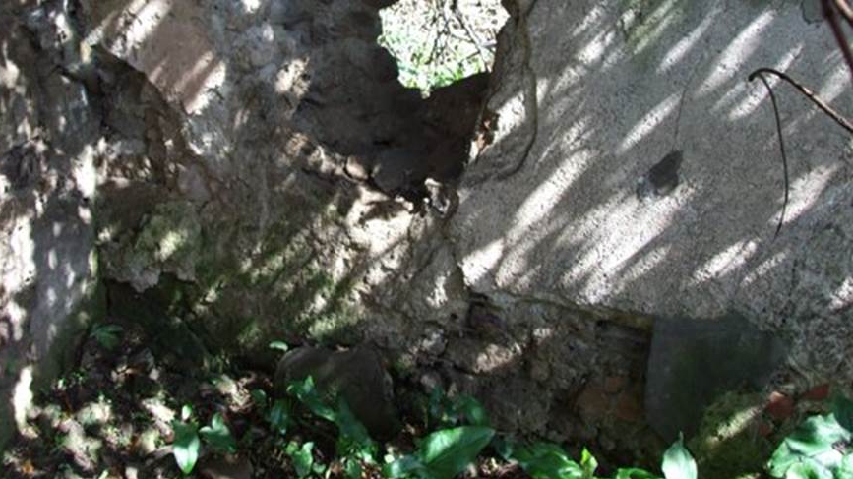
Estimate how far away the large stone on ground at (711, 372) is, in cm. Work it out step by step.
Endpoints: (647, 362), (779, 362)
Physical size ≈ 30.3 cm
Size in pixels = 779 - 647 = 132 px
Focal length ≈ 900 px
Depth = focal length × physical size / size in pixels = 900 × 30.3 / 132 = 206.6 cm
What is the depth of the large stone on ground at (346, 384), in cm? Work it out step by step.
Endpoints: (280, 359), (397, 426)
Physical size ≈ 35.3 cm
Size in pixels = √((397 - 280)² + (426 - 359)²) = 135 px
Depth = focal length × physical size / size in pixels = 900 × 35.3 / 135 = 235.3 cm
